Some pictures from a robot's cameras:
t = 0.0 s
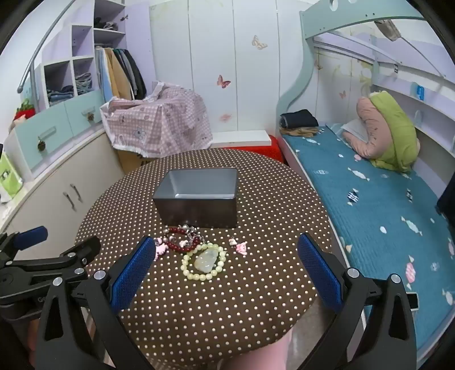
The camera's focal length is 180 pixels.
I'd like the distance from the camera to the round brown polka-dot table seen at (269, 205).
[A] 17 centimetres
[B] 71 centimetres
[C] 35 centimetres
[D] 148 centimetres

[C]

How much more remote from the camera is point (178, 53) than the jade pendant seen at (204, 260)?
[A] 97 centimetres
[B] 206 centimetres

[A]

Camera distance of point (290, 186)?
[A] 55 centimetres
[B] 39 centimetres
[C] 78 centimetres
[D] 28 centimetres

[B]

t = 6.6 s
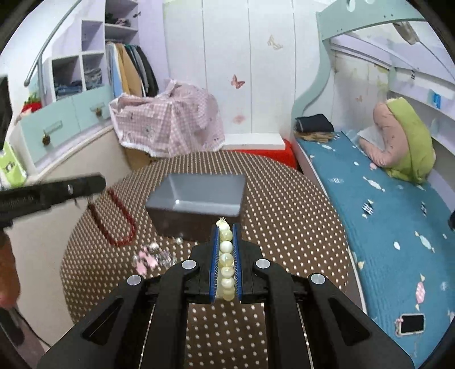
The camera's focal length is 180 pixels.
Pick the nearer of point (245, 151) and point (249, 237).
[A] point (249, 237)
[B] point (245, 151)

[A]

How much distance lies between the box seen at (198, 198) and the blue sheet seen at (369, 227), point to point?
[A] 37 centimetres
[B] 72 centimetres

[B]

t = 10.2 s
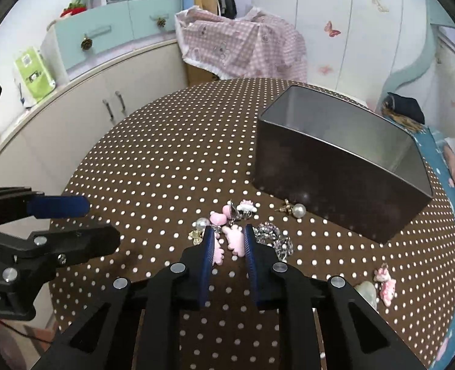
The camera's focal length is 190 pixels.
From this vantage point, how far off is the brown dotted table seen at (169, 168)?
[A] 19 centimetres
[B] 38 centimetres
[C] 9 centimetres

[A]

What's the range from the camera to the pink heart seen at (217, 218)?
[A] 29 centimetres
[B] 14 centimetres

[B]

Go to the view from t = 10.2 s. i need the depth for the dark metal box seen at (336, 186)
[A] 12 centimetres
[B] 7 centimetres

[A]

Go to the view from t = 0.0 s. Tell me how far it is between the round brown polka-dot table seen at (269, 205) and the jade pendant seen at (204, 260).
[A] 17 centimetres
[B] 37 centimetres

[A]

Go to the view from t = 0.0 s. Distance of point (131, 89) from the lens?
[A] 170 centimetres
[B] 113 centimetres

[B]

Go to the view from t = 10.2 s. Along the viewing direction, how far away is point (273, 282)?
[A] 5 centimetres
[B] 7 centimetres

[B]

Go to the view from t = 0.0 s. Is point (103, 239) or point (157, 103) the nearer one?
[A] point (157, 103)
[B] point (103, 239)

[B]

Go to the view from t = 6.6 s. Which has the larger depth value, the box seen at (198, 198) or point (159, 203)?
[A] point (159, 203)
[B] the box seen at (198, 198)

[B]

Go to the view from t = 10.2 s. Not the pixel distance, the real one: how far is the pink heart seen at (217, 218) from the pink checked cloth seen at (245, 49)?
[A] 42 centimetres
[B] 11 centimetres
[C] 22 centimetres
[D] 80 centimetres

[D]

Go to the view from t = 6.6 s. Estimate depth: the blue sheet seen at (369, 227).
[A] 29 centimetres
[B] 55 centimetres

[B]

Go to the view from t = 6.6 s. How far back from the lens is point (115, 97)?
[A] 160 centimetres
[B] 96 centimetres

[B]

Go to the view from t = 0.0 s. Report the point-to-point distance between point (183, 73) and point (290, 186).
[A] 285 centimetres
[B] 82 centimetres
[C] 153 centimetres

[C]

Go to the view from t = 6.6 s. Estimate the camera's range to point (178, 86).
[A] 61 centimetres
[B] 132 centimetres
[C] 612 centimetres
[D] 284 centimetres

[B]

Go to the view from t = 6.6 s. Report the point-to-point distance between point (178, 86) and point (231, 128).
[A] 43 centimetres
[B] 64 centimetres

[B]

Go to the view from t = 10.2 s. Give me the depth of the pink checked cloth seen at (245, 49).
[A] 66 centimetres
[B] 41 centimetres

[A]

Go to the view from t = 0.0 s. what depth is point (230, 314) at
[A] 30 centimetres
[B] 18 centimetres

[B]

